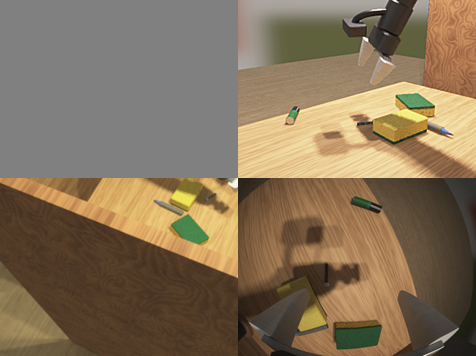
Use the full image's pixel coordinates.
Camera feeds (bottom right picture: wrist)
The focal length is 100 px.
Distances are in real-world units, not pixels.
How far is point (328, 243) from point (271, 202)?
0.705ft

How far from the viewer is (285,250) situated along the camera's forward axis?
0.594ft

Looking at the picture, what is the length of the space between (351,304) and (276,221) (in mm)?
271

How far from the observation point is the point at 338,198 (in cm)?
20.1

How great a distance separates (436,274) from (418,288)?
48.4 centimetres

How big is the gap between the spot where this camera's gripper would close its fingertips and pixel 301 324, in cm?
15.6

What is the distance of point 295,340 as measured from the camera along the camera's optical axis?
189 mm

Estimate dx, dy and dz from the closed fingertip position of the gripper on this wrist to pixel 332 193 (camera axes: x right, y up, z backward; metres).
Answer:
(-0.056, 0.211, -0.098)

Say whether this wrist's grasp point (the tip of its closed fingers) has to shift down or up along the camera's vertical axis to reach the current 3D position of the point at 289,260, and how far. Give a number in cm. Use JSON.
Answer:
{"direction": "up", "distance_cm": 4.5}

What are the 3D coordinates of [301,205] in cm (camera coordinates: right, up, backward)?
(-13.2, 14.6, -18.2)

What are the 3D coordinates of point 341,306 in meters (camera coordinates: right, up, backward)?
(-0.034, -0.090, -0.215)

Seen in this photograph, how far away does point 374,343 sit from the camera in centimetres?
20.7

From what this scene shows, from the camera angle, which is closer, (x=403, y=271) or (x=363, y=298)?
(x=363, y=298)

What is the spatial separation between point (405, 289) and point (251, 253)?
1.398ft

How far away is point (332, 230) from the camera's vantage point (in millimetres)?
203

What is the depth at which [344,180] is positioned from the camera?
201 mm

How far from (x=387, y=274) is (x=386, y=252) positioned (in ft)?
0.171

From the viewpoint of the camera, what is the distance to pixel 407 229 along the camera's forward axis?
1.127m

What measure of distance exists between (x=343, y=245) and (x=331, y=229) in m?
0.045

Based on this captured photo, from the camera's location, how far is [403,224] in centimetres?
110.9

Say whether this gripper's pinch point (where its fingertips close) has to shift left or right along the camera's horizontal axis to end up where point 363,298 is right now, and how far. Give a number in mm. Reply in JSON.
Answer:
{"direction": "right", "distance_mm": 20}

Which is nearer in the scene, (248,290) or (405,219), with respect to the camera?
(248,290)

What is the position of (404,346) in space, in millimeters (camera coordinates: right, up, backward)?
(185, -311, -275)

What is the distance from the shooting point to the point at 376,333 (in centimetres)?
20.6

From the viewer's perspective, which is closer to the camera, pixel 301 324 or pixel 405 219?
pixel 301 324
